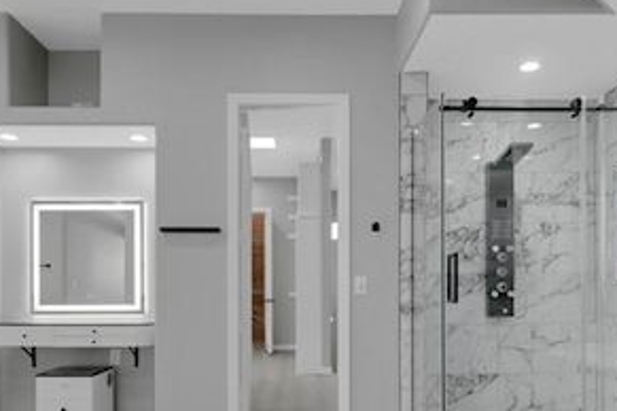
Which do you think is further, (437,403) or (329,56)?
(329,56)

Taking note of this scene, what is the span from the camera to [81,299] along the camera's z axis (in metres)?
5.04

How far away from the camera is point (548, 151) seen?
387 cm

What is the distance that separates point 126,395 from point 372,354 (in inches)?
77.1

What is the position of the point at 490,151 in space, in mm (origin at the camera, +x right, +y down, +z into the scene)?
(1077, -302, 3881)

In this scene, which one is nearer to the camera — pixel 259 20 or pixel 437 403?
pixel 437 403

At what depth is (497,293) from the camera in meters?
3.87

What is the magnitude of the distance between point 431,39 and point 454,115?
1.48 feet

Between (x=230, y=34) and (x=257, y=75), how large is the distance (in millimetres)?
324

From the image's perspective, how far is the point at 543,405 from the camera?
152 inches

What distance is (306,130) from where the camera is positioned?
6331mm

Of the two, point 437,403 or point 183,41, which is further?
point 183,41

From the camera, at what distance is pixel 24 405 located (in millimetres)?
4785

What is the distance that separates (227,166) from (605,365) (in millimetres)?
2672

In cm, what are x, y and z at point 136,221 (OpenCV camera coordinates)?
(-135, 14, 508)

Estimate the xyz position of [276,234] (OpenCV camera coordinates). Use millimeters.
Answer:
(-502, 484, 10123)

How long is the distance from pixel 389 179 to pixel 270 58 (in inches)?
44.7

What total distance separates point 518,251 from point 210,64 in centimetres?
234

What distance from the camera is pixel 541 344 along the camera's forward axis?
153 inches

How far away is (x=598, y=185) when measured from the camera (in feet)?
12.6

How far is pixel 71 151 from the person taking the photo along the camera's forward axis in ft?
17.0
